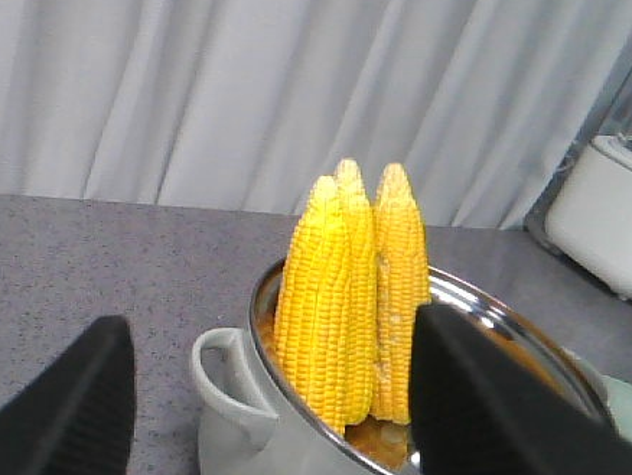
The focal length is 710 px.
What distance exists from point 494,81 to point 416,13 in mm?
172

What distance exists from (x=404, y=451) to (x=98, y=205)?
1.383 ft

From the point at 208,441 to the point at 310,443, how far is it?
0.095m

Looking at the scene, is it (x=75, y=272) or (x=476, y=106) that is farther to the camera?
(x=476, y=106)

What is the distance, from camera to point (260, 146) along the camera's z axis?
810mm

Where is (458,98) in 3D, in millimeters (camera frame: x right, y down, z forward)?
(180, -176, 908)

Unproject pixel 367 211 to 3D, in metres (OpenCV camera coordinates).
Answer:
(0.035, -0.018, 0.498)

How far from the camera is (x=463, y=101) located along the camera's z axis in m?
0.923

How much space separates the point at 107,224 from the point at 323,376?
14.92 inches

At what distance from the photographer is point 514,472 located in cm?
8.2

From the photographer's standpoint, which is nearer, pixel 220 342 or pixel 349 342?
pixel 220 342

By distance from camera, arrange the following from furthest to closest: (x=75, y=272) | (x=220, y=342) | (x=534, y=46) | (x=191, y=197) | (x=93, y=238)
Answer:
(x=534, y=46) > (x=191, y=197) > (x=93, y=238) > (x=75, y=272) > (x=220, y=342)

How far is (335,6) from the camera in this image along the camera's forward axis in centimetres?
77.0

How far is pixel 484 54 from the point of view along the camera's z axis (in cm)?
88.0

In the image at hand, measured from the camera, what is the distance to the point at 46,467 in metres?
0.076

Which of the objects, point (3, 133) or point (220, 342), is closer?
point (220, 342)

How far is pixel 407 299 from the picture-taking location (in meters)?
0.507

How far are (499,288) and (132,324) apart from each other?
49.0cm

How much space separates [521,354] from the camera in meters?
0.534

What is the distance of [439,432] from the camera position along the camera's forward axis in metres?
0.109

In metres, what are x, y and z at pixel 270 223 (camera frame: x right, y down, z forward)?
(-0.055, -0.017, 0.855)

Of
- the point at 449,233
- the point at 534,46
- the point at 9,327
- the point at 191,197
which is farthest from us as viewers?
the point at 449,233

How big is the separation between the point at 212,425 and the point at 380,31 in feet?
1.658
